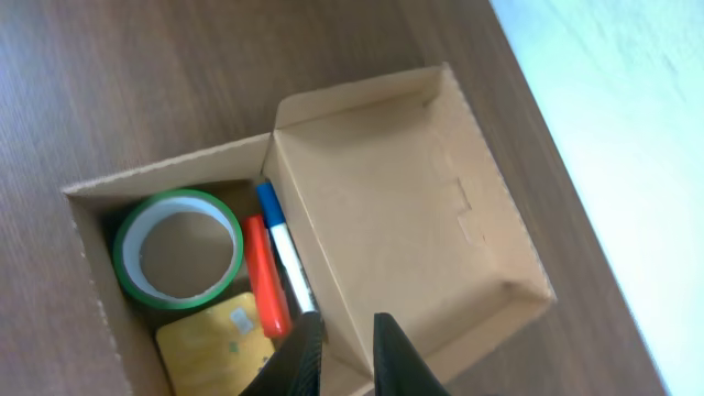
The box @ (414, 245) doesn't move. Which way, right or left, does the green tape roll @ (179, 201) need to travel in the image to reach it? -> right
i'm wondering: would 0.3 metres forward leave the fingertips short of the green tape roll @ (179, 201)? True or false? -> false
